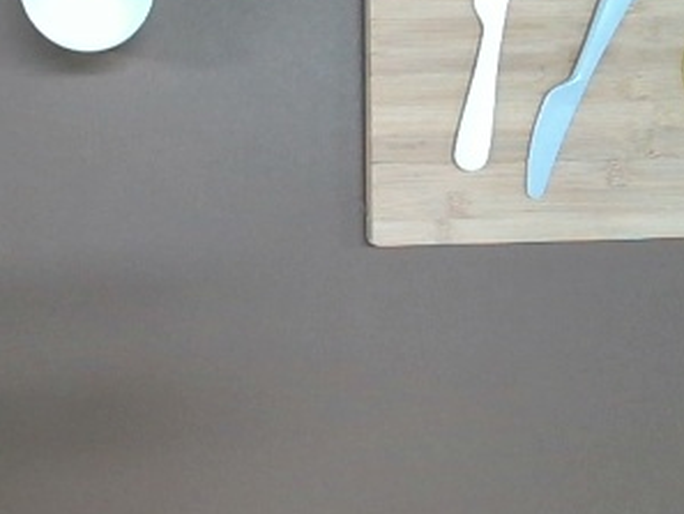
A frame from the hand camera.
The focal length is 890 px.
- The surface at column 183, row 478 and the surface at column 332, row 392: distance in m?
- 0.120 m
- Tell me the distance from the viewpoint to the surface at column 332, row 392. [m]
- 0.623 m
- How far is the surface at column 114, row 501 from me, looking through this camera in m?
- 0.606 m
